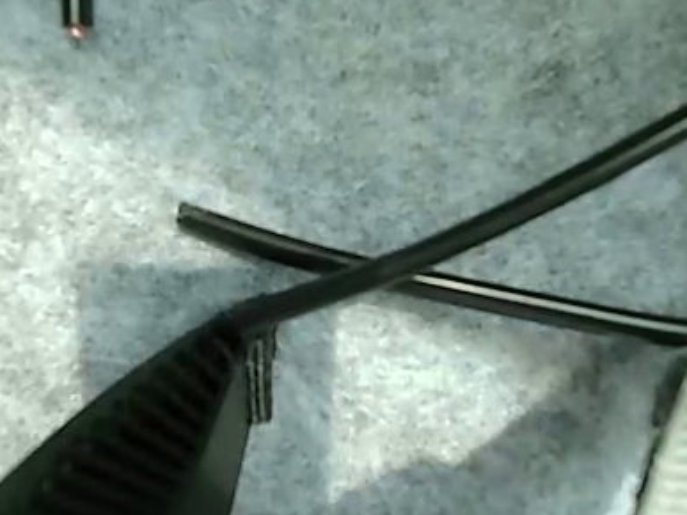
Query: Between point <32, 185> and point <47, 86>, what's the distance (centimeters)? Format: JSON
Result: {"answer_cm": 1.5}
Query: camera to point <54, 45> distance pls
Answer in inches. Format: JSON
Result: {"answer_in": 4.4}
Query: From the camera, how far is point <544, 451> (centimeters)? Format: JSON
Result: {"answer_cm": 14.2}
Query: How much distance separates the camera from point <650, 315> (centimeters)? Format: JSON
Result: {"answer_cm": 12.8}
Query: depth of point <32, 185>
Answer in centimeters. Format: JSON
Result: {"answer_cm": 11.7}
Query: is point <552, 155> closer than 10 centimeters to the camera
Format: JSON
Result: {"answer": false}
